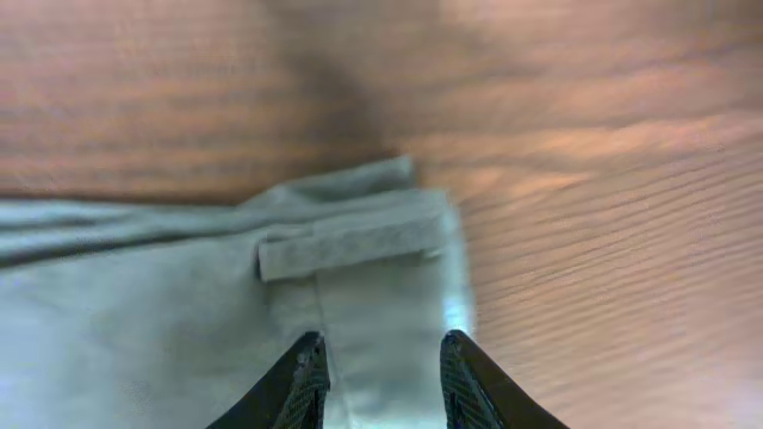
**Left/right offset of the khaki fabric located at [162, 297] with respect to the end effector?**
left by 7.5 cm

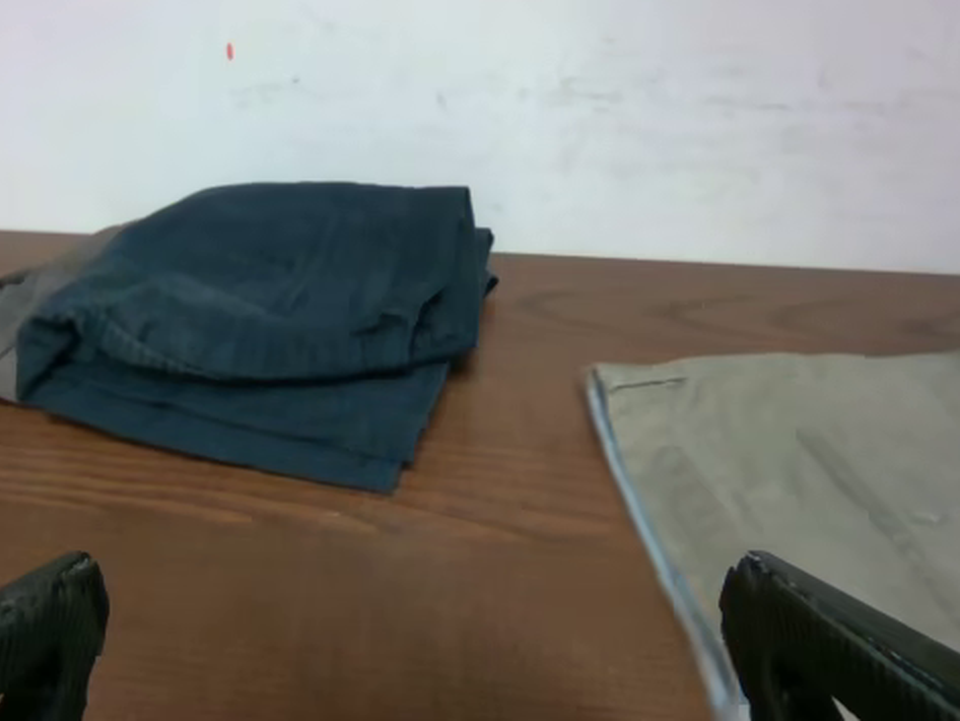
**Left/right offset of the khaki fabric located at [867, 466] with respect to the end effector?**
right by 25.2 cm

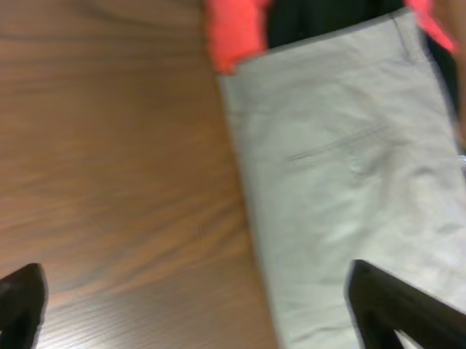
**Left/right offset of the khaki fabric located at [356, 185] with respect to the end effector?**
right by 15.8 cm

